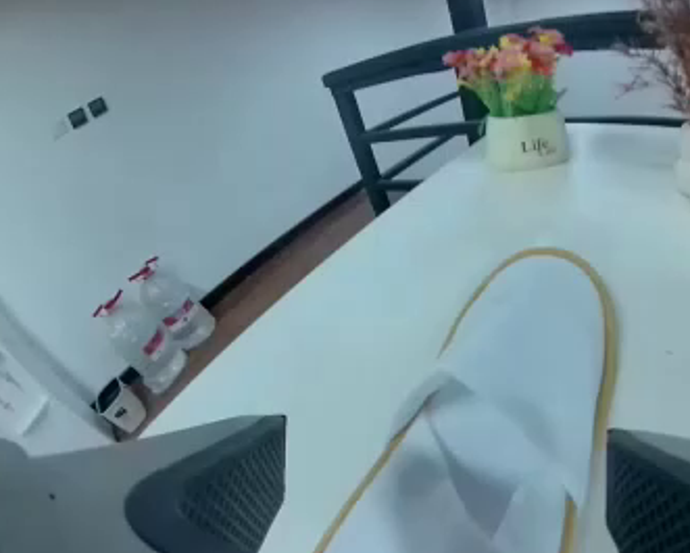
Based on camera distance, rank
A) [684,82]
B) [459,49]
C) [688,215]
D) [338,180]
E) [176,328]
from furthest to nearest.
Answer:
1. [338,180]
2. [176,328]
3. [459,49]
4. [688,215]
5. [684,82]

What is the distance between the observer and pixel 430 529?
0.12 meters

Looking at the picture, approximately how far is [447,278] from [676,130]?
0.56m

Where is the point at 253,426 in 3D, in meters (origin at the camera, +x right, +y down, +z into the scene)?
(-0.028, 0.042, 0.089)

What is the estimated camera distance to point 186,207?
1.98 meters

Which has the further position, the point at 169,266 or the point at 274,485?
the point at 169,266

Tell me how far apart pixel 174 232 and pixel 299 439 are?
2.06m

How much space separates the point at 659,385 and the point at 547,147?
0.36 m

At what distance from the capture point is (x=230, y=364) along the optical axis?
0.981 ft

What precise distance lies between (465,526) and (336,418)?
10.6cm

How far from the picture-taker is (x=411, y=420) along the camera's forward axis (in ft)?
0.58

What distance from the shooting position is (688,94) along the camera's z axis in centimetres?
14.6

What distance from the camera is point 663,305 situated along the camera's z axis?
0.463ft

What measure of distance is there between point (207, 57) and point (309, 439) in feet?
7.66

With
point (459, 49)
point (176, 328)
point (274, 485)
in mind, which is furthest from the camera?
point (176, 328)

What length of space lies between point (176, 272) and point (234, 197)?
606 millimetres

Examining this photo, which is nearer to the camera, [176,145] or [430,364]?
[430,364]

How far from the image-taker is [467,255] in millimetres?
280

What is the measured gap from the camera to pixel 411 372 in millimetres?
205

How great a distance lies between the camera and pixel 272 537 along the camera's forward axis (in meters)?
0.16

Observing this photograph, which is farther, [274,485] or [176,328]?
[176,328]

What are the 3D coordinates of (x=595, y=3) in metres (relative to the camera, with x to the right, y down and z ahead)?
(3.204, -4.087, 2.650)

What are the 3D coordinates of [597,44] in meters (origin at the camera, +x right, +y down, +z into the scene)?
(0.465, -0.485, 0.404)
